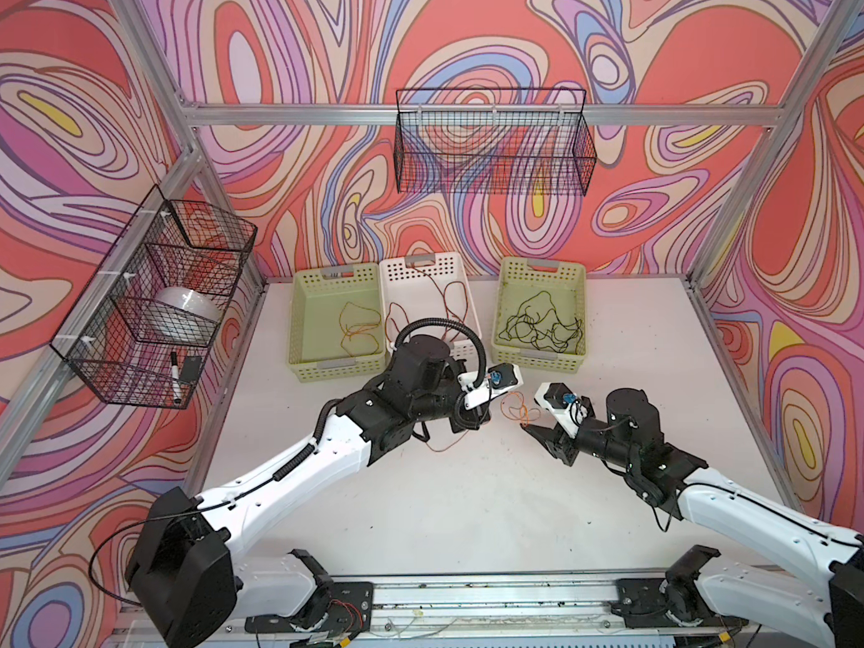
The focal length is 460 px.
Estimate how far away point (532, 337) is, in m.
1.093
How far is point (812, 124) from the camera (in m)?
0.886
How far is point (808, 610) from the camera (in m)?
0.493
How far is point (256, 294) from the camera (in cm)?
125.3
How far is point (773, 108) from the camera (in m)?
0.937
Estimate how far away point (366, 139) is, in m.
0.990
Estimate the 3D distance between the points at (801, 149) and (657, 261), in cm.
41.7
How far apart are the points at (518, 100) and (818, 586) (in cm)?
89.8
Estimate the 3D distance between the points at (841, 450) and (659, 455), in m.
0.418
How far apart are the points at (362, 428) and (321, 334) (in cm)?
60.4
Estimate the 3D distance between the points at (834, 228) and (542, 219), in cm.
57.8
